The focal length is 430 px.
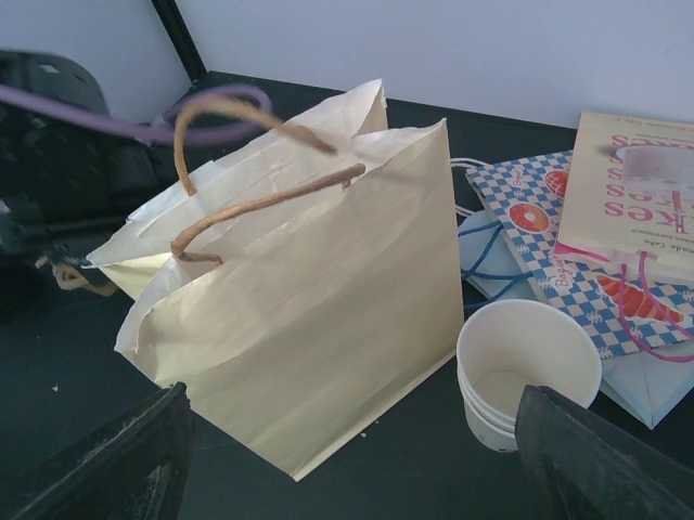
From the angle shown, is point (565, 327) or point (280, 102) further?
point (280, 102)

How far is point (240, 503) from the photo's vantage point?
386mm

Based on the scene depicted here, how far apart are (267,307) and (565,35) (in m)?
0.53

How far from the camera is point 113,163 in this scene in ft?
0.82

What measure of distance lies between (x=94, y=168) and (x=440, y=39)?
53.0 cm

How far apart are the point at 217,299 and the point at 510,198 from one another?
15.54 inches

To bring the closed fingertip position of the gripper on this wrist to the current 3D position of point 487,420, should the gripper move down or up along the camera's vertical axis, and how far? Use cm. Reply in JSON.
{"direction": "down", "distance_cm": 7.7}

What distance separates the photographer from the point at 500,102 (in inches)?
24.87

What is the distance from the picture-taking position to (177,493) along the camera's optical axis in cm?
8.8

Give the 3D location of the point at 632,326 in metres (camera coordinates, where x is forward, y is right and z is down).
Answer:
(0.373, 0.258, 0.058)

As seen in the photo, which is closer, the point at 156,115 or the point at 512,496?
the point at 512,496

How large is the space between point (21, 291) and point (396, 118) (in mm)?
596

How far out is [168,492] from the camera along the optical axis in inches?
3.28

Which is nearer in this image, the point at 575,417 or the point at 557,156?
the point at 575,417

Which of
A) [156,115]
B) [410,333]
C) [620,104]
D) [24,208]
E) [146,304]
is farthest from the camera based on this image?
[156,115]

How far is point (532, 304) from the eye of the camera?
296mm

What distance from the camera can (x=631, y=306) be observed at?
1.270ft

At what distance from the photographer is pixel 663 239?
403mm

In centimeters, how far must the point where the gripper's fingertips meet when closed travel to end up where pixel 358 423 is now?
32.4

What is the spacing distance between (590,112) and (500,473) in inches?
18.85

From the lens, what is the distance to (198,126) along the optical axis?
30.08 inches

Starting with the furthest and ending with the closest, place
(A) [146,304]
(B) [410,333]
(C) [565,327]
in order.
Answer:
1. (B) [410,333]
2. (C) [565,327]
3. (A) [146,304]

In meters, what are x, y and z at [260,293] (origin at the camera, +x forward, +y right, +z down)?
(0.223, -0.043, 0.017)

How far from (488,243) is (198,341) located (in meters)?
0.34

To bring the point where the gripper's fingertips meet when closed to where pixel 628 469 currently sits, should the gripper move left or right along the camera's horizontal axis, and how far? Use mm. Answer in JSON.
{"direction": "right", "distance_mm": 37}

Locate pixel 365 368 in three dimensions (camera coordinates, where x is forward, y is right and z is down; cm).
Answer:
(33.4, 1.8, 8.5)

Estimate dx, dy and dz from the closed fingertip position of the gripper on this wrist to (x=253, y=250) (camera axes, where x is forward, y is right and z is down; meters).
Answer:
(0.112, -0.046, -0.038)
